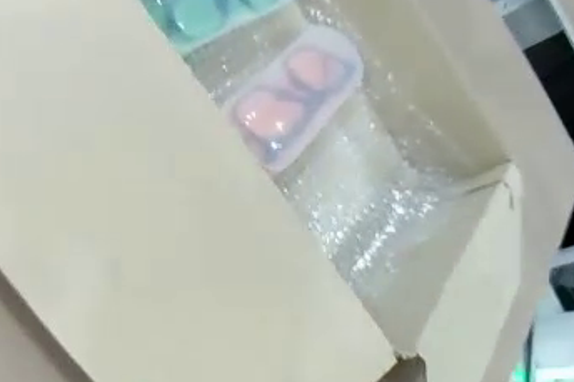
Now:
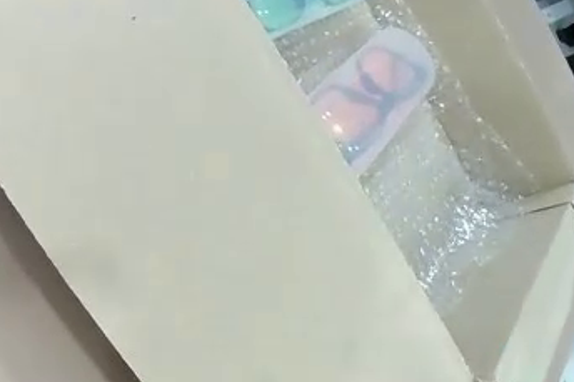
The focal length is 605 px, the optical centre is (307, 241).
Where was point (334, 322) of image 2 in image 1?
[248, 301]
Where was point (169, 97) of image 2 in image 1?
[85, 110]
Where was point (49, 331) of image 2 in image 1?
out of view
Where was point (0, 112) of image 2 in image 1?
out of view
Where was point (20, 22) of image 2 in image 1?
out of view
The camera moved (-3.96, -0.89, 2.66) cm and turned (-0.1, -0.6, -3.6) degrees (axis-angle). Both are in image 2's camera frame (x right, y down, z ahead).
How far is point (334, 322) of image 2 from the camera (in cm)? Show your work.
Match in image 1: (248, 301)
Lens distortion: small
With the camera's turn undone = (248, 301) rotated by (0.1, 0.6, 3.6) degrees = (251, 296)
Disparity in x = 251 - 334 = -83 px
Pixels from centre = 251 - 307 = -56 px
Depth = (focal length * move right - pixels from centre * move ahead) / disparity = (605 * (-3.96) - (-56) * 2.66) / (-83) = (-2395.8 - (-148.96)) / (-83) = -2246.84 / (-83) = 27.1 cm
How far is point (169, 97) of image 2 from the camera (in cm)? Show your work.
Match in image 1: (85, 110)
Lens distortion: too large to triangulate
Estimated depth: about 23.7 cm
